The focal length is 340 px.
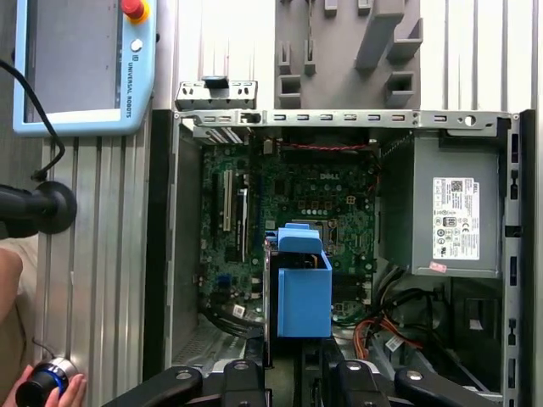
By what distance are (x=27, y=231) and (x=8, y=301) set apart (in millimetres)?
317

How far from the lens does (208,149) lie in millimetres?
485

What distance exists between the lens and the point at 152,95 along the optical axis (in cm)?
48.6

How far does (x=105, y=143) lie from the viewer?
0.519m

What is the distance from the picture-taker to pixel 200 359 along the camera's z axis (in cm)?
36.5

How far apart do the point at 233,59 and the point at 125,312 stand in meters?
0.418

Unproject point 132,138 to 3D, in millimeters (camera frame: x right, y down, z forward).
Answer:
(-214, -107, 515)

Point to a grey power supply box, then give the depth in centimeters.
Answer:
[450, 213], 31.6 centimeters

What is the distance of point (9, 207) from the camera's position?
1.473 feet

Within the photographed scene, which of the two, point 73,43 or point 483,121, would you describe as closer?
point 483,121

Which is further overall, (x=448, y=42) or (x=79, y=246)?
(x=79, y=246)

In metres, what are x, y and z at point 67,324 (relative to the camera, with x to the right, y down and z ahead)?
(-0.321, 0.183, 0.521)

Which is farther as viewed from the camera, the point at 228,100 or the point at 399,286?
the point at 399,286

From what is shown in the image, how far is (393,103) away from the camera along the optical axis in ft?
1.520

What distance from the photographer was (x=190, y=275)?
1.471ft

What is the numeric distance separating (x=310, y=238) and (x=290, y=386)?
5.8cm

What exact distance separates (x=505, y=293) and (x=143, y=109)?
0.482m

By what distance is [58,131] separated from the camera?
1.637 feet
